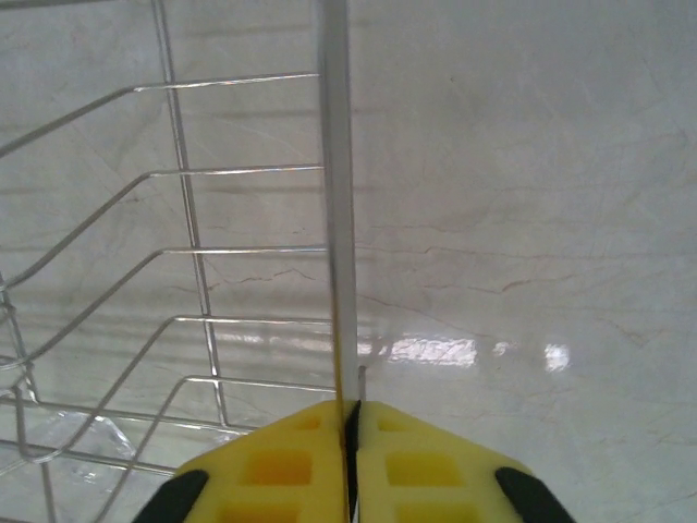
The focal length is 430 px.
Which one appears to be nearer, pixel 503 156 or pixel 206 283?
pixel 503 156

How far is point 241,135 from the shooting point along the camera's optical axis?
17.9 centimetres

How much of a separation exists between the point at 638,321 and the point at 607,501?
0.091m

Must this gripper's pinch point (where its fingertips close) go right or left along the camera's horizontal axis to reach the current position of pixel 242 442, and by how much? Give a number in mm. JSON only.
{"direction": "left", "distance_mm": 18}

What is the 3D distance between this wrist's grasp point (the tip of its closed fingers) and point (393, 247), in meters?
0.098

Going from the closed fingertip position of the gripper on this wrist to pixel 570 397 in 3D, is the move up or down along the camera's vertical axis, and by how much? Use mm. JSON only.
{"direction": "down", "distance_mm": 23}

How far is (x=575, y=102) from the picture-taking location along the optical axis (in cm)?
14.8

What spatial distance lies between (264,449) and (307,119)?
0.134 meters

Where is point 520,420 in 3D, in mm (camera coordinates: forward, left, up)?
(191, -80, -71)

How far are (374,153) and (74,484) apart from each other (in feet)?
0.961

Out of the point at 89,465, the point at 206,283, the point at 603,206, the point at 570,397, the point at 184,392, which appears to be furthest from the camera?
the point at 89,465

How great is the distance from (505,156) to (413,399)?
0.115 m

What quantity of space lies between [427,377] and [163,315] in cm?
13.5

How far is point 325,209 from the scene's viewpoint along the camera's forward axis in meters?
0.181

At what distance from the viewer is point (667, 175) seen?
0.148 meters

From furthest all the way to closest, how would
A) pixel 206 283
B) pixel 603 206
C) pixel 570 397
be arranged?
pixel 206 283, pixel 570 397, pixel 603 206

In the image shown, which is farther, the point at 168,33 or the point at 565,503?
the point at 565,503

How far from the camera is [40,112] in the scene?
0.648 ft

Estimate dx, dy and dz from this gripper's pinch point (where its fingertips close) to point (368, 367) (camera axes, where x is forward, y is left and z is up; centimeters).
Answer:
(10.8, -1.0, -1.4)

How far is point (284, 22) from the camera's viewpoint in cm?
16.1

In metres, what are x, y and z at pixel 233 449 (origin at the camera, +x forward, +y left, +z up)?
(0.069, 0.018, -0.030)

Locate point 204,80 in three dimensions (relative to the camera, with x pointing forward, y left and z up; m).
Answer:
(0.175, 0.057, 0.075)

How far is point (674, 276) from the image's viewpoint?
158 mm

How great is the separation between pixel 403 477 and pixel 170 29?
0.601 feet

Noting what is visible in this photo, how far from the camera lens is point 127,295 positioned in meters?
0.221

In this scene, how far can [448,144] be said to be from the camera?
162mm

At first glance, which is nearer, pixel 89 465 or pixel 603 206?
pixel 603 206
